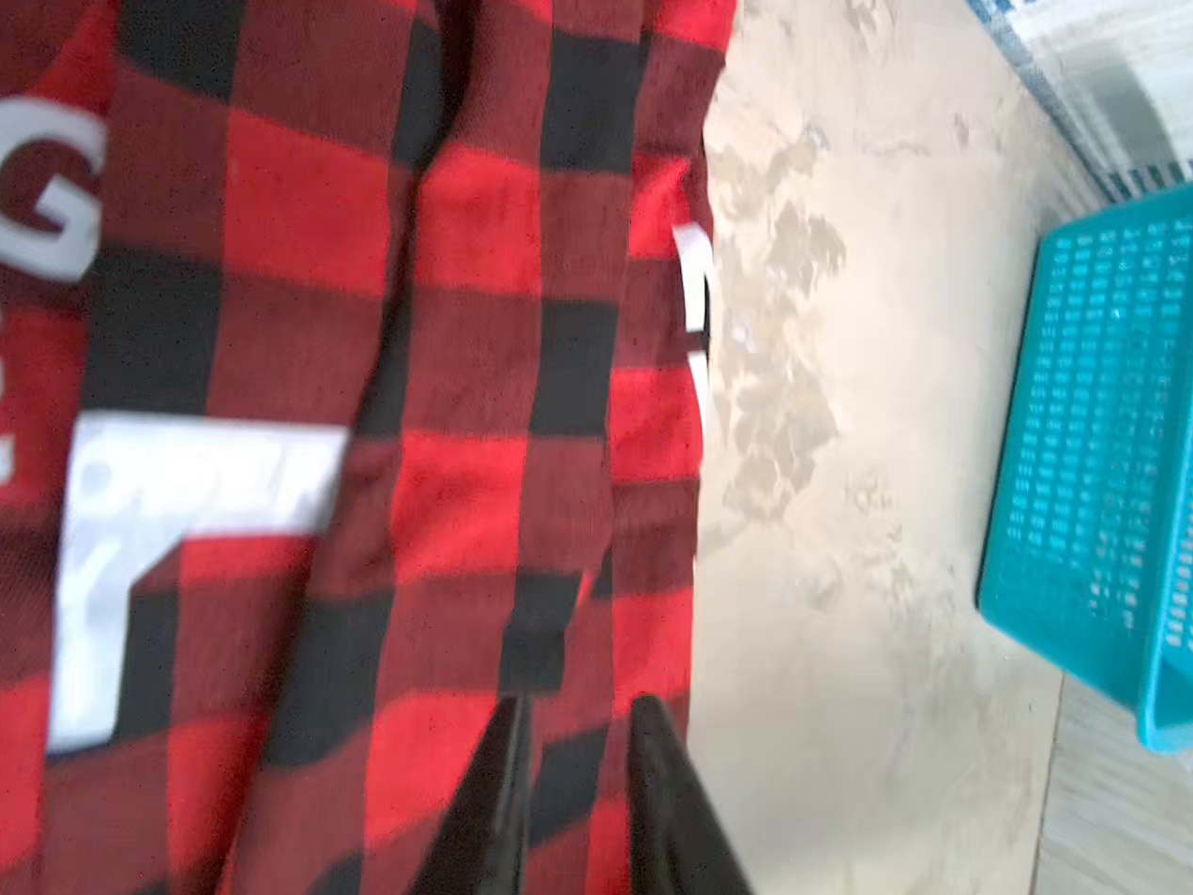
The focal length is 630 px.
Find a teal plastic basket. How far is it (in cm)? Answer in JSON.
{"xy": [1144, 372], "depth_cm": 39.4}
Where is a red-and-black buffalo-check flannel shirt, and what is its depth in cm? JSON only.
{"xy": [325, 71], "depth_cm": 15.5}
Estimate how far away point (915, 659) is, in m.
0.41
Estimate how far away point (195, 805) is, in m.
0.16
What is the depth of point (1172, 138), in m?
0.53
